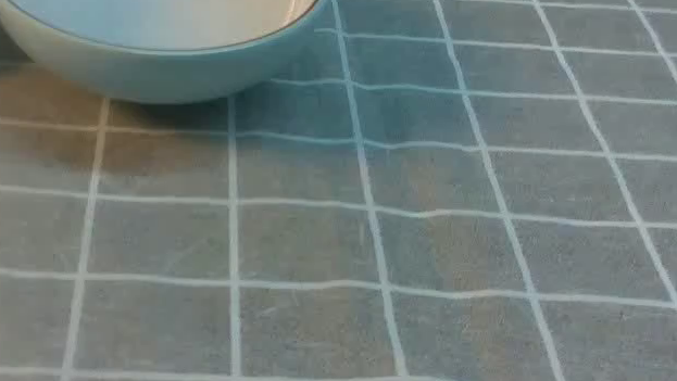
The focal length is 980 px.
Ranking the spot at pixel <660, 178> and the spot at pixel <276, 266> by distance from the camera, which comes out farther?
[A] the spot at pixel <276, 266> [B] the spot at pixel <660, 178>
B
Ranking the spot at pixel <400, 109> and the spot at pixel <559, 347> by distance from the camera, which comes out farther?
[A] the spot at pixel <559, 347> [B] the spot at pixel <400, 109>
B
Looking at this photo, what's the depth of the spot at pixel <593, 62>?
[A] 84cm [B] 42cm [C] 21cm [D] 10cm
B
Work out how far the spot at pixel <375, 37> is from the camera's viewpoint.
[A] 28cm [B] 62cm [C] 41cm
C
